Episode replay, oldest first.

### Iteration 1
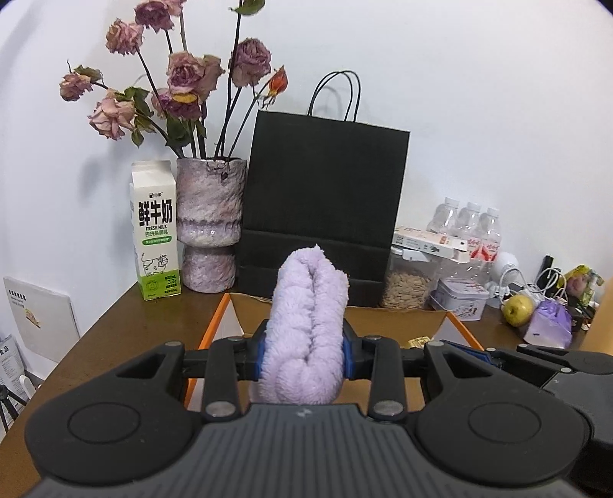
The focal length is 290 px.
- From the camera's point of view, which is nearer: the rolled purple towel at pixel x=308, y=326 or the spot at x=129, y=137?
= rolled purple towel at pixel x=308, y=326

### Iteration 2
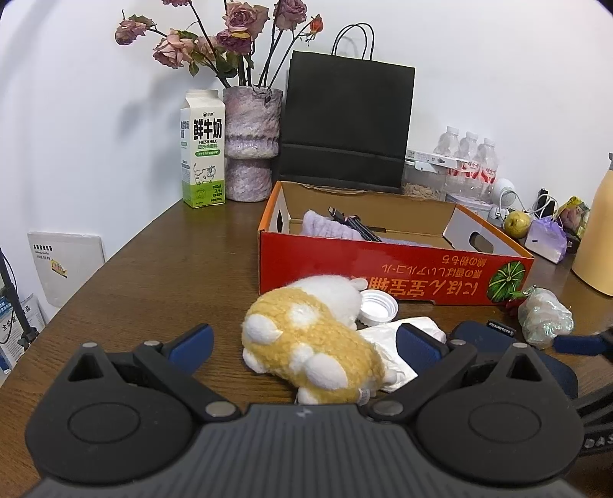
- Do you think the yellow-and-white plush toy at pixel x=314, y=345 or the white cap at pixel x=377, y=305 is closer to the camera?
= yellow-and-white plush toy
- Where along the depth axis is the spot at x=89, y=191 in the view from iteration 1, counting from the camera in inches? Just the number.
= 20.9
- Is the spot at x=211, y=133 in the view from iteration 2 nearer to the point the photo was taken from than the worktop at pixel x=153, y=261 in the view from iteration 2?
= no
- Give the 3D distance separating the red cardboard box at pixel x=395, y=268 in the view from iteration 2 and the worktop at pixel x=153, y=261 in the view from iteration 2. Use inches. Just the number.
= 11.3
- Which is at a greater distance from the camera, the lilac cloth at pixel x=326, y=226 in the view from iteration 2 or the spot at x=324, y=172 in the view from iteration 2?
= spot at x=324, y=172 in the view from iteration 2
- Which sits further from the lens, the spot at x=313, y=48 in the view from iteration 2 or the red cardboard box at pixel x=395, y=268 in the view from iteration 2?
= spot at x=313, y=48 in the view from iteration 2
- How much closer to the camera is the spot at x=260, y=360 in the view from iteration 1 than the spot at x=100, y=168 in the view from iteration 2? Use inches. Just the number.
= 20.6
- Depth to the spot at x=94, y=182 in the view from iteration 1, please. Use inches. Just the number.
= 20.7
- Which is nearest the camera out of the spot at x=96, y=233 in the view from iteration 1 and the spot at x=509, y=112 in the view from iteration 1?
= spot at x=509, y=112 in the view from iteration 1
